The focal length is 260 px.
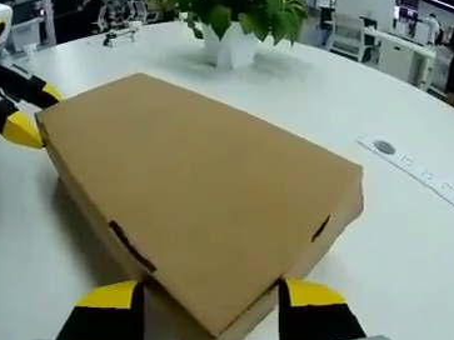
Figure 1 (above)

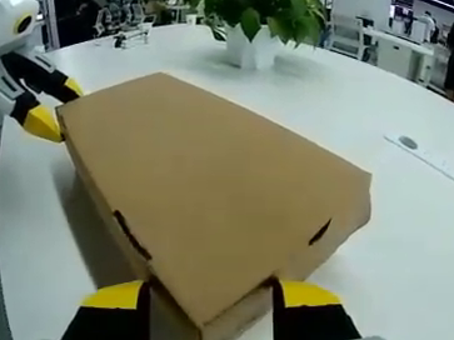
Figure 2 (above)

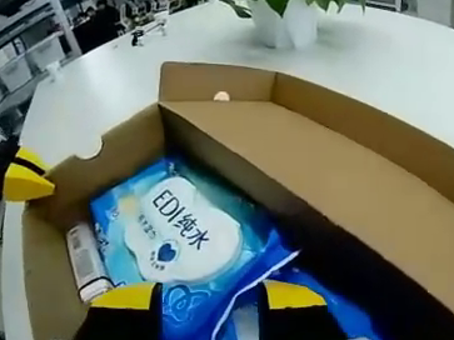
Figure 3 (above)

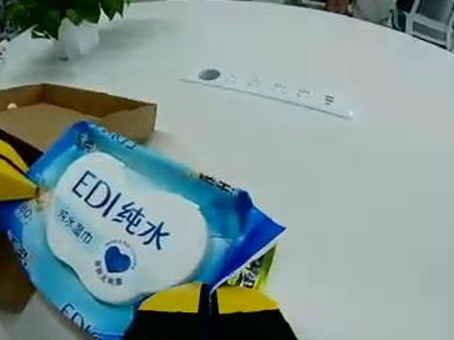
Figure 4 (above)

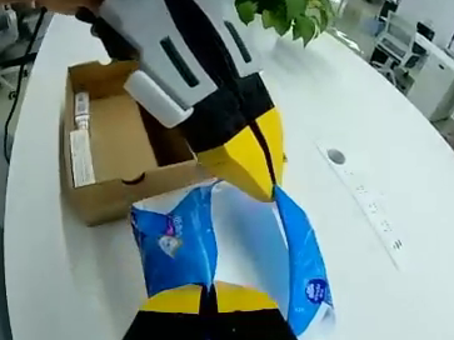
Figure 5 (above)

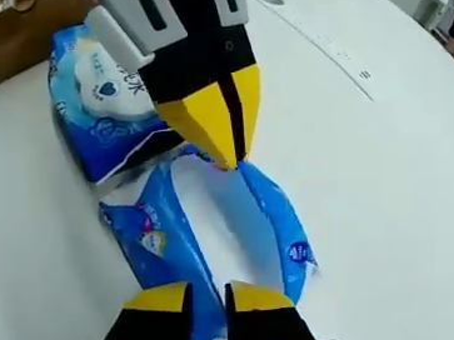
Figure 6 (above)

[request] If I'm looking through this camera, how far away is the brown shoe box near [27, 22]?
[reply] roughly 19.4 cm
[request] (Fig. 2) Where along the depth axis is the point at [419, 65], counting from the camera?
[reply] roughly 240.2 cm
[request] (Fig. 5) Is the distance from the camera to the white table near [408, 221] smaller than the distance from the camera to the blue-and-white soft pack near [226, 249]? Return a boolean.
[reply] false
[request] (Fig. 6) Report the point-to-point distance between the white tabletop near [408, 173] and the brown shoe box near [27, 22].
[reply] roughly 46.7 cm
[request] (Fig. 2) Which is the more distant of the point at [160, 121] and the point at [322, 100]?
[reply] the point at [322, 100]
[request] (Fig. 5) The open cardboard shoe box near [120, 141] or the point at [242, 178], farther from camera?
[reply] the open cardboard shoe box near [120, 141]
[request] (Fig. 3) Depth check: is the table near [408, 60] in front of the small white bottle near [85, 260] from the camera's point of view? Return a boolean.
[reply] false
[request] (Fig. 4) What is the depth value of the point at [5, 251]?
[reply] roughly 16.6 cm
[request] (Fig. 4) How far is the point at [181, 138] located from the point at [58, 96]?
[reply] roughly 26.6 cm
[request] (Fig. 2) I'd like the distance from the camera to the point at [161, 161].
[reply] roughly 16.9 cm
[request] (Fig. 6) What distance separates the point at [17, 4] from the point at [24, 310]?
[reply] roughly 54.2 cm
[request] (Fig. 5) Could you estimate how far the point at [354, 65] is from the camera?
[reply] roughly 85.9 cm
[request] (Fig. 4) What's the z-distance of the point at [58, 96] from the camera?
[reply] roughly 39.6 cm
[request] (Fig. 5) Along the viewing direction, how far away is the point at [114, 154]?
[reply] roughly 40.0 cm
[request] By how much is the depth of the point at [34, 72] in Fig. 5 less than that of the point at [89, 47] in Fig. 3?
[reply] 161.5 cm
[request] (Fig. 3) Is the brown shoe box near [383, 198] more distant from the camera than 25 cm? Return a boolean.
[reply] false
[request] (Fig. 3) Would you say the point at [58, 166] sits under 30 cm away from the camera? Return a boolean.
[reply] true
